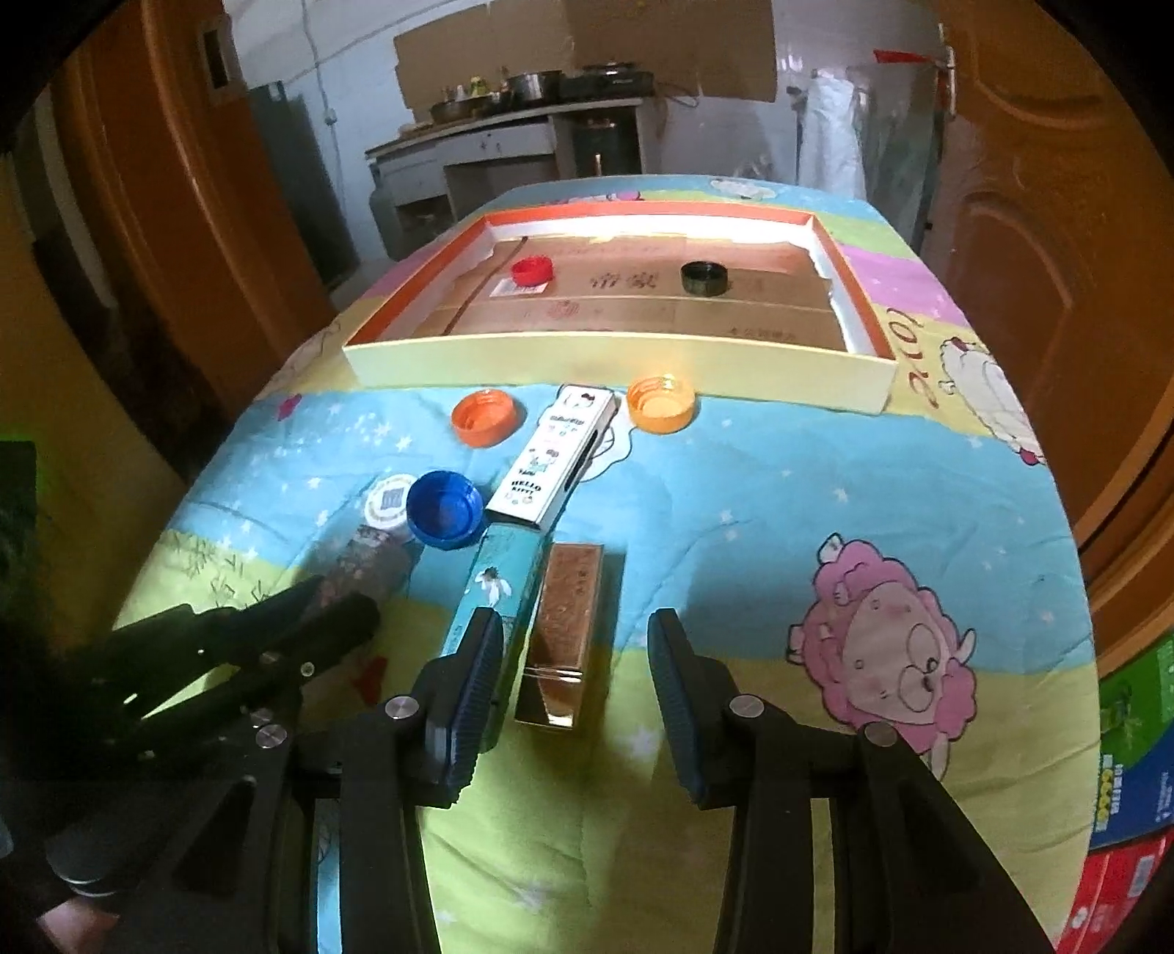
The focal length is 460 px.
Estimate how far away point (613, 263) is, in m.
0.302
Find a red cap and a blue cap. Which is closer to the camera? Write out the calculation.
Red cap: pixel (536, 269), depth ~ 29.0 cm
Blue cap: pixel (446, 508), depth ~ 17.4 cm
Depths: 17.4 < 29.0
Closer to the camera: blue cap
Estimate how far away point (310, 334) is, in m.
0.329
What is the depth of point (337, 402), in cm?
25.4
